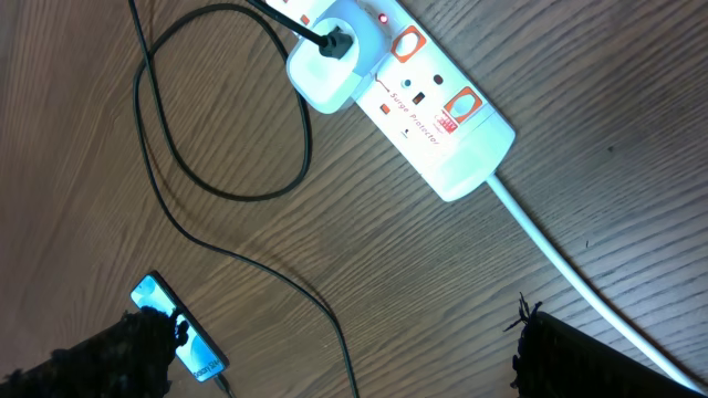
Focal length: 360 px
The Euclidean distance from the gripper fingertips to the plug near x=340, y=42 is 16.4 cm.
